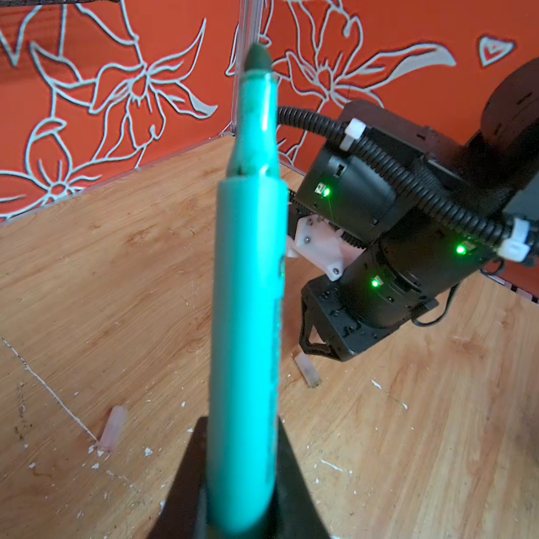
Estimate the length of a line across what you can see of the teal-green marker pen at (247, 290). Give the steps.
Actual span ≈ 1.4 cm
Edge pixels: (214, 289), (283, 292)
Span in pixels = sqrt((283 - 214)^2 + (292 - 289)^2) = 69 px
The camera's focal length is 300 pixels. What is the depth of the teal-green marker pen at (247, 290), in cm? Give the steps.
Depth = focal length * actual span / span in pixels = 300 * 1.4 / 69 = 6.1 cm
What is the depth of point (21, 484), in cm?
26.1
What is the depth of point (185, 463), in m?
0.076
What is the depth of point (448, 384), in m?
0.356
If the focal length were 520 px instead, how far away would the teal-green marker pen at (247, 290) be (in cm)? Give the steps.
Depth = focal length * actual span / span in pixels = 520 * 1.4 / 69 = 10.6 cm
